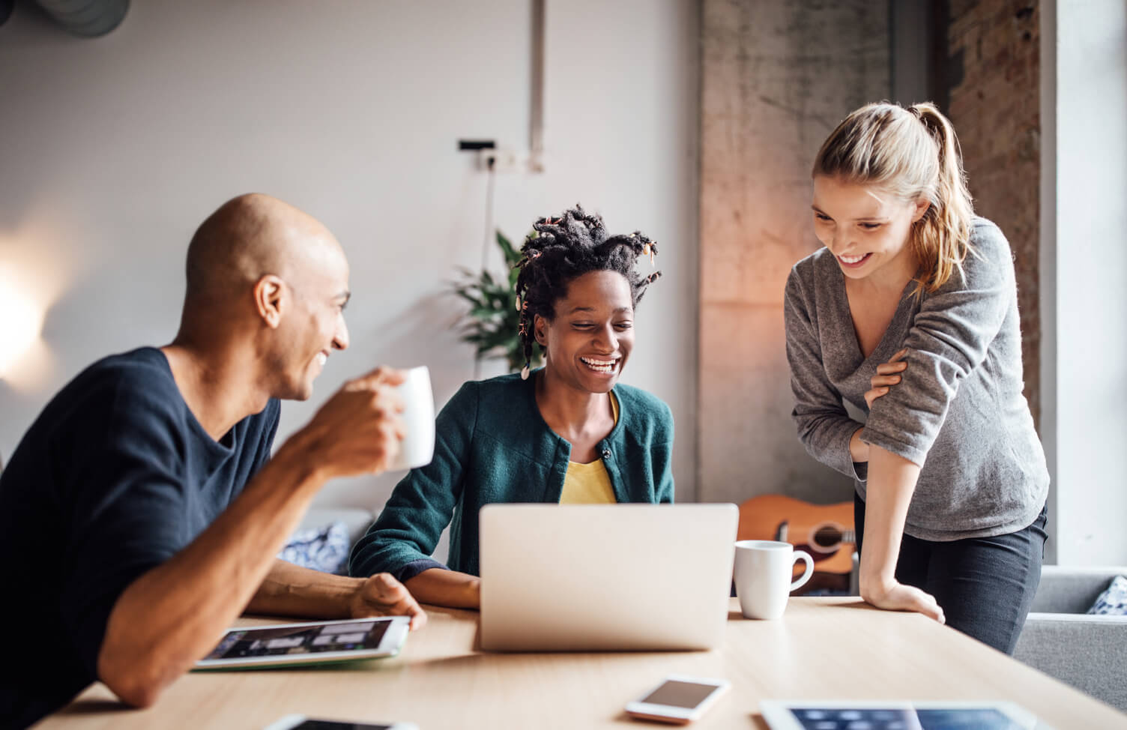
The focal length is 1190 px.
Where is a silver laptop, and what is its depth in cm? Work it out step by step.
Location: (605, 575)
Edge pixels: (481, 581), (729, 570)
Apparent size = √((729 - 481)² + (581 - 570)²) = 248 px
True size ≈ 27.1 cm
Depth = focal length · true size / apparent size = 1190 · 27.1 / 248 = 130.0 cm
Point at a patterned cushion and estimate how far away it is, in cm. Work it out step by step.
Location: (319, 548)
Edge pixels: (279, 553), (348, 546)
Apparent size = √((348 - 279)² + (553 - 546)²) = 69 px
True size ≈ 20.1 cm
Depth = focal length · true size / apparent size = 1190 · 20.1 / 69 = 346.7 cm
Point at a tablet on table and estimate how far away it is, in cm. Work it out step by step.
Location: (308, 644)
Edge pixels: (197, 662), (407, 629)
Apparent size = √((407 - 197)² + (662 - 629)²) = 213 px
True size ≈ 23.4 cm
Depth = focal length · true size / apparent size = 1190 · 23.4 / 213 = 130.7 cm
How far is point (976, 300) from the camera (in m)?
1.65
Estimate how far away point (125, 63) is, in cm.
386.0
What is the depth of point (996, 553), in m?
1.72
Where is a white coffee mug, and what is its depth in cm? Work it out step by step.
Location: (416, 420)
Edge pixels: (414, 468), (420, 365)
Apparent size = √((420 - 414)² + (468 - 365)²) = 103 px
True size ≈ 11.0 cm
Depth = focal length · true size / apparent size = 1190 · 11.0 / 103 = 127.1 cm
